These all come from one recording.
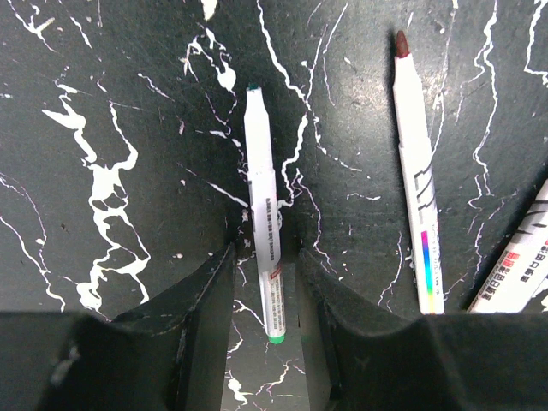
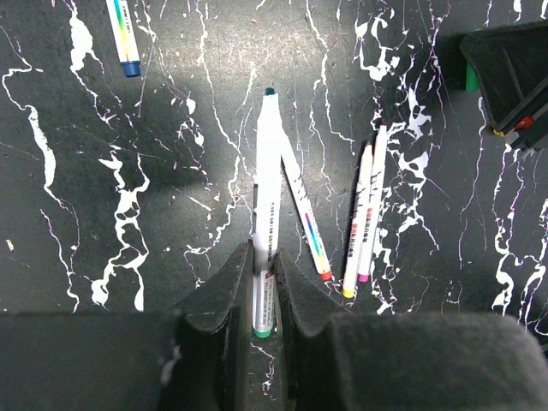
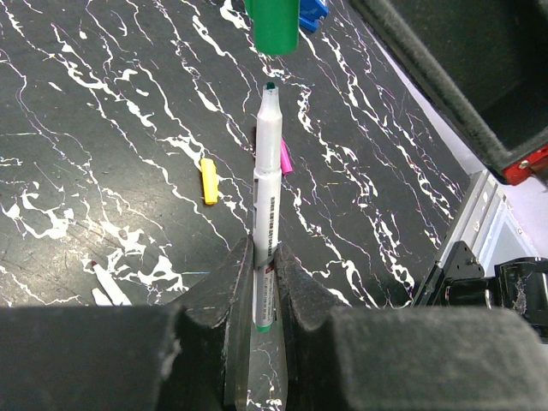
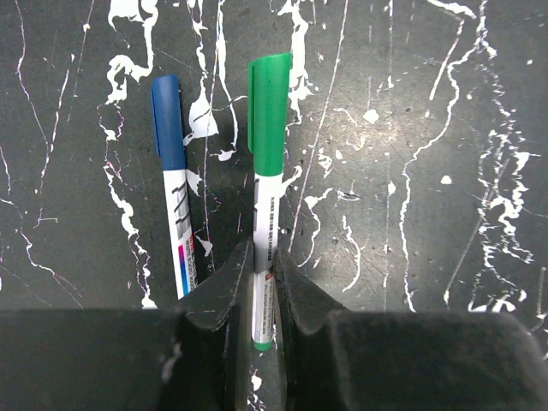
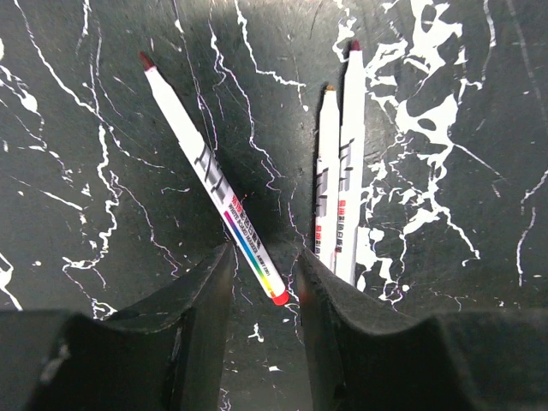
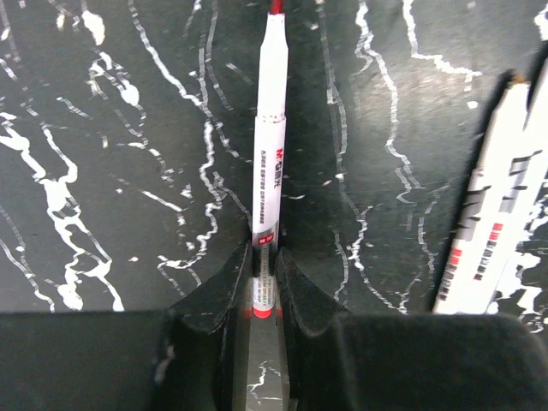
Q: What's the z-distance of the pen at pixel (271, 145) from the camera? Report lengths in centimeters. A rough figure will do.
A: 11
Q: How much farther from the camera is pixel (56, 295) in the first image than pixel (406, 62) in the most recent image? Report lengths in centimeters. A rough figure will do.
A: 7
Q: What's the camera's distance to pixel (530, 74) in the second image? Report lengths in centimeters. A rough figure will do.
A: 20
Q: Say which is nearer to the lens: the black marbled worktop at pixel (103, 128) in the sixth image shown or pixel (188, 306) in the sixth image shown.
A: pixel (188, 306) in the sixth image shown
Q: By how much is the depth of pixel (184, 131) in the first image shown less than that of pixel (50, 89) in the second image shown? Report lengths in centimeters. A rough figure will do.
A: 8
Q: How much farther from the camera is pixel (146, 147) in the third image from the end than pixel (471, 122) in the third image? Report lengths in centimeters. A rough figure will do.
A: 9
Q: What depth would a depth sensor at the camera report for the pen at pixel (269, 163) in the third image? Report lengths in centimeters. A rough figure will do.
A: 11
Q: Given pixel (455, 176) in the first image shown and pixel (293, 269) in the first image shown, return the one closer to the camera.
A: pixel (455, 176) in the first image shown
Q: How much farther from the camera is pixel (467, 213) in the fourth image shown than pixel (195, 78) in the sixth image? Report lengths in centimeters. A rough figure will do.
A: 5
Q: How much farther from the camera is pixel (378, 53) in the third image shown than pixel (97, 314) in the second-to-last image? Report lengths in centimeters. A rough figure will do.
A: 35
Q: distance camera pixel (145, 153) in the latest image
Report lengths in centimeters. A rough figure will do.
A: 13
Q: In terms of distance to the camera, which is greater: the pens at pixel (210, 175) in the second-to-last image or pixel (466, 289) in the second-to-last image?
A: pixel (466, 289) in the second-to-last image
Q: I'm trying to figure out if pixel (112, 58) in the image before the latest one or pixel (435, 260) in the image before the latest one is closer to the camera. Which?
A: pixel (112, 58) in the image before the latest one
